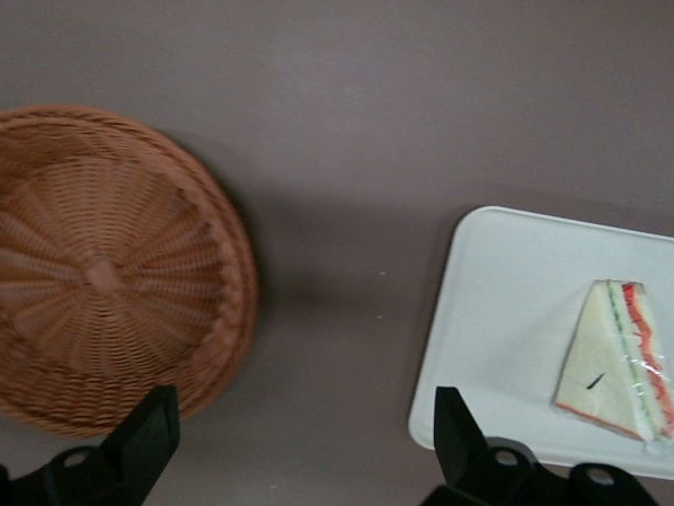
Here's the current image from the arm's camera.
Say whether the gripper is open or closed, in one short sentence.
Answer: The gripper is open.
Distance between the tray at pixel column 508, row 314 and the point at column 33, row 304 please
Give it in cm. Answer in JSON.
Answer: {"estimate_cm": 46.0}
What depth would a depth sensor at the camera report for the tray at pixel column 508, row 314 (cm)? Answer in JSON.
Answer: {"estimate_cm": 43.6}
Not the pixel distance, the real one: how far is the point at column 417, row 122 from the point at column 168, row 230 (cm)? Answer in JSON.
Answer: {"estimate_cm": 24.5}
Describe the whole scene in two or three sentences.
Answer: A round brown wicker basket sits on the left of a plain grey-brown surface, and a white tray with rounded corners is on the right. A wedge-shaped sandwich, apparently in clear wrapping, lies on the tray. Two black gripper fingers reach in from the bottom edge.
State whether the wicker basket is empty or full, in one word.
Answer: Empty
